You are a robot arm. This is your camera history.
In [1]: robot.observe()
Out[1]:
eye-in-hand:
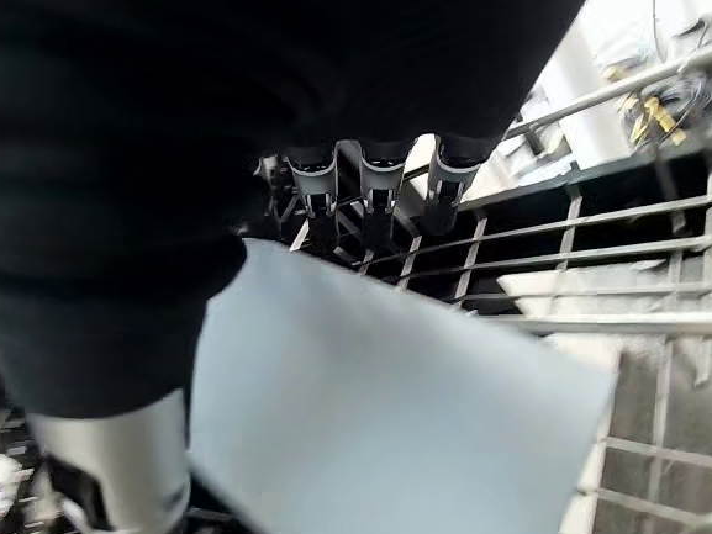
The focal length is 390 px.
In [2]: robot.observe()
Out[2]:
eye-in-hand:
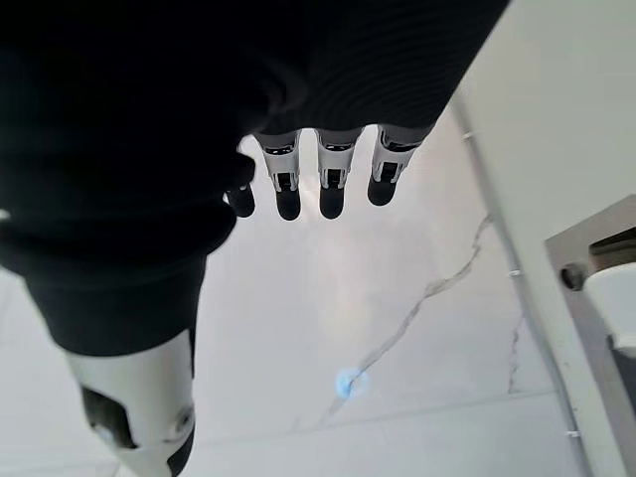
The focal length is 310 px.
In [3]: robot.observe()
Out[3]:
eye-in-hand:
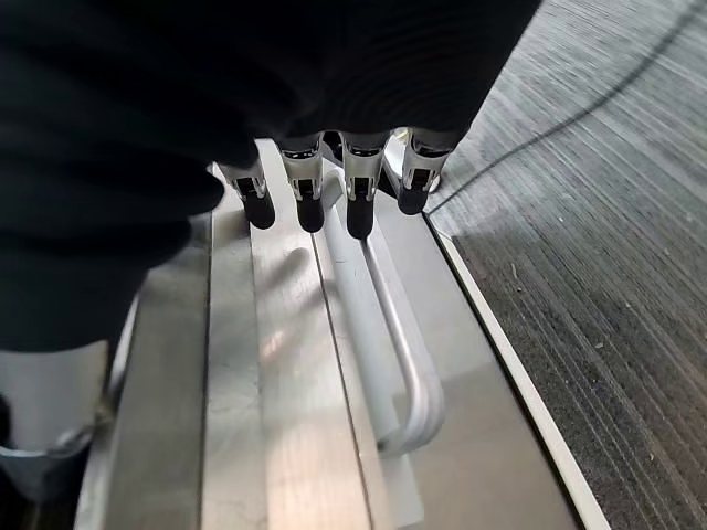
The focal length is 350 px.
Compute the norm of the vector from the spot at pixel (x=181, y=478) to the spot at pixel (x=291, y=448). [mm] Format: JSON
{"result_mm": 32}
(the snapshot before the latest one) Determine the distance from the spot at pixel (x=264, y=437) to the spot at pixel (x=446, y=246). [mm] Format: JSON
{"result_mm": 377}
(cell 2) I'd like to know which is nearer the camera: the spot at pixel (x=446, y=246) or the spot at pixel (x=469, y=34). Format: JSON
{"result": "spot at pixel (x=469, y=34)"}
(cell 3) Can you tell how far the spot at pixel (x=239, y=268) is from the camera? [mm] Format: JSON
{"result_mm": 159}
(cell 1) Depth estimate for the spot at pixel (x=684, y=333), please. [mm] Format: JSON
{"result_mm": 96}
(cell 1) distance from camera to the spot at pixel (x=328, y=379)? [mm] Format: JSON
{"result_mm": 104}
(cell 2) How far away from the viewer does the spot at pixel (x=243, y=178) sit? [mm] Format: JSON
{"result_mm": 67}
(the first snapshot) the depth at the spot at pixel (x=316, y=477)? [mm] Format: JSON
{"result_mm": 89}
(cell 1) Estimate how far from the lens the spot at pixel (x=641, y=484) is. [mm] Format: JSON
{"result_mm": 174}
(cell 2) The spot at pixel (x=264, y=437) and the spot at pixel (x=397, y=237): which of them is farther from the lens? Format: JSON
{"result": "spot at pixel (x=397, y=237)"}
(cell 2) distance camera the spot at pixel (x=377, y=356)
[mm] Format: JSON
{"result_mm": 444}
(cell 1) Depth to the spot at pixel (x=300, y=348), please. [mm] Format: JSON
{"result_mm": 110}
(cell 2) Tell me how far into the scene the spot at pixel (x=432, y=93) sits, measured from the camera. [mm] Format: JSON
{"result_mm": 87}
